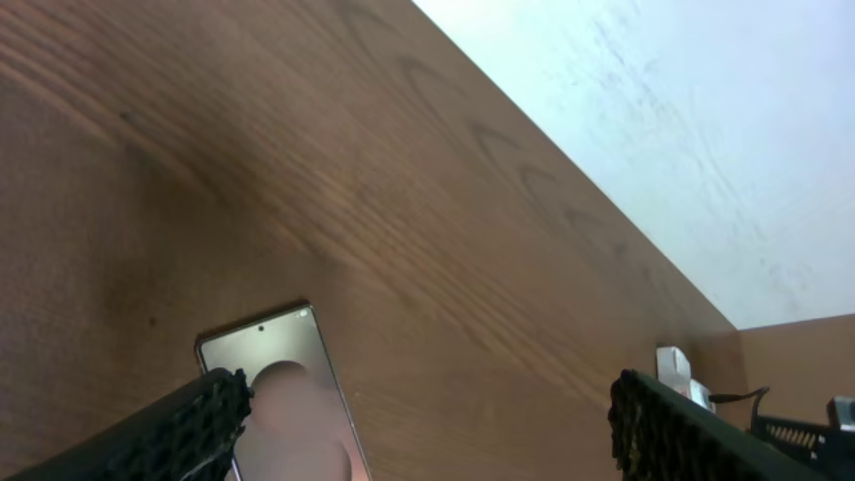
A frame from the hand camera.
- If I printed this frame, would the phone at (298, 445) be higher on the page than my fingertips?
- No.
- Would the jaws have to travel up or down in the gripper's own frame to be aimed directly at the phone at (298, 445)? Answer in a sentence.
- In the gripper's frame, the vertical direction toward the phone at (298, 445) is down.
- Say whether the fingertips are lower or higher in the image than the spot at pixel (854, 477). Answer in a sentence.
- The fingertips are higher in the image.
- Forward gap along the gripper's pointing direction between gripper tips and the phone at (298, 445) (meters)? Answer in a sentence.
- Ignoring sideways offset, the phone at (298, 445) is ahead of the fingertips along the tool axis by 0.117 meters.
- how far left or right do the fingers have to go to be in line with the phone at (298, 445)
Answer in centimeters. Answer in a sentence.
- The TCP must translate sideways to align with the phone at (298, 445), by 8.3 centimeters left.
